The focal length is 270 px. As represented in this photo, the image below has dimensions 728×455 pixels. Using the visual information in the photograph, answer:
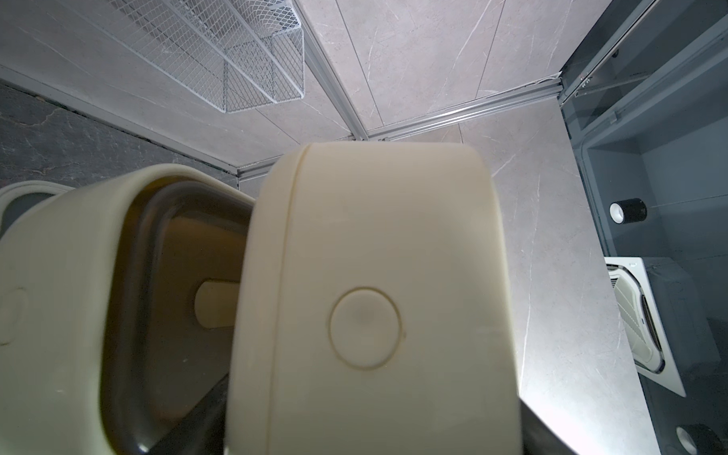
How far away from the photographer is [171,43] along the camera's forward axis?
39.6cm

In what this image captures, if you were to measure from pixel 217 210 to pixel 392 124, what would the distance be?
70.4 cm

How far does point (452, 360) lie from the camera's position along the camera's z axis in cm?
6.3

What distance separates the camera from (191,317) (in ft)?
0.363

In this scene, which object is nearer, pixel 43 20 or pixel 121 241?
pixel 121 241

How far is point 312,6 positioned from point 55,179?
18.29 inches

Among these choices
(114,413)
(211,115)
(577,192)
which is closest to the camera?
(114,413)

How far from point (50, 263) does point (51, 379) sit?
0.033 meters

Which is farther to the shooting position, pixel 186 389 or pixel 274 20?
pixel 274 20

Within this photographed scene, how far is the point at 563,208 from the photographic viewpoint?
0.671 meters

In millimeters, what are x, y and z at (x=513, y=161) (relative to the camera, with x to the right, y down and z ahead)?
(396, -164, 711)

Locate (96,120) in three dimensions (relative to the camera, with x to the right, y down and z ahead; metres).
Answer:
(-0.483, -0.180, 0.470)

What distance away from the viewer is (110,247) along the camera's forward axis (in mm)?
84

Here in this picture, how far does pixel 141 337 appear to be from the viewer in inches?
3.49

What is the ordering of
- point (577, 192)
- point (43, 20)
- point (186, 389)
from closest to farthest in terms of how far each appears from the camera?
point (186, 389), point (43, 20), point (577, 192)

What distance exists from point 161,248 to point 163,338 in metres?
0.030

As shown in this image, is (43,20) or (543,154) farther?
(543,154)

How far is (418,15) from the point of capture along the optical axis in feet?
1.398

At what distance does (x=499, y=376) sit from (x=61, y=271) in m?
0.128

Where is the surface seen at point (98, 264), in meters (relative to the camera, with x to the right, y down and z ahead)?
(-0.082, 0.011, 0.082)

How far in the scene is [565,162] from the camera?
678mm

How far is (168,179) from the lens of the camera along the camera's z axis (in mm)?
108

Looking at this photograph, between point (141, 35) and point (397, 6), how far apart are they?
381mm
